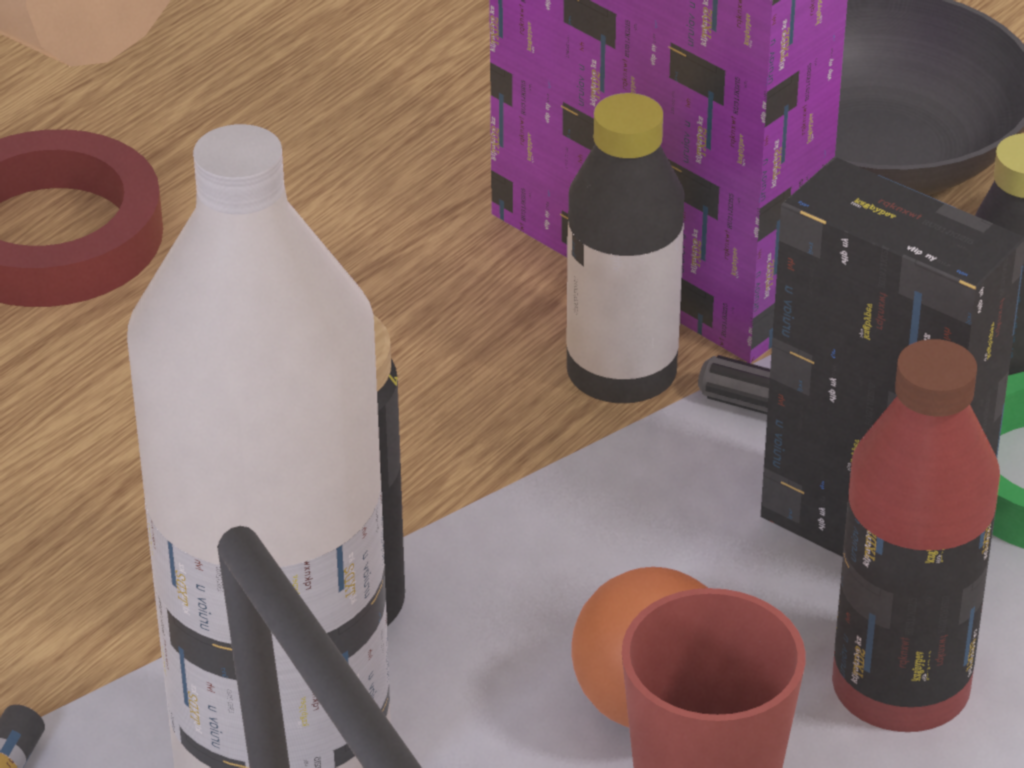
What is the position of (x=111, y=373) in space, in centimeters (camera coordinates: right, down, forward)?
(-18.6, -0.5, 145.6)

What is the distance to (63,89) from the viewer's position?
1626 millimetres

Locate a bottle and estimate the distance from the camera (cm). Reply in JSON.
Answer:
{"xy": [916, 548], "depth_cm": 121.6}

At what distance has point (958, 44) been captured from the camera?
1601 millimetres

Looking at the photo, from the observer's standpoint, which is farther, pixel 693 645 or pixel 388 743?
pixel 693 645

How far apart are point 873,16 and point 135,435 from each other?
17.96 inches

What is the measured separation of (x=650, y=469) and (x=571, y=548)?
0.204 feet

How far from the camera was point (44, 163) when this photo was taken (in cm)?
155.2

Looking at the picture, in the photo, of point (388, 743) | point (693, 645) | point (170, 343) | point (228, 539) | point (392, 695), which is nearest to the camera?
point (388, 743)

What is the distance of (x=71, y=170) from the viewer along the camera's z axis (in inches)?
61.19

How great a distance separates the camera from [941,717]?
1284 millimetres

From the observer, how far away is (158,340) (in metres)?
1.094

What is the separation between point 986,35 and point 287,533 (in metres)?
0.608

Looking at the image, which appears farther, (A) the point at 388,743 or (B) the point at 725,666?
(B) the point at 725,666

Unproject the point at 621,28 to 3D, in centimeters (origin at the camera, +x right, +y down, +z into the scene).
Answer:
(4.9, -15.9, 140.5)

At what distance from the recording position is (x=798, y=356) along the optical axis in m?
1.309

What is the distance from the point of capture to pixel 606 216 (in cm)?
137.3

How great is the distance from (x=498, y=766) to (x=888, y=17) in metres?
0.523
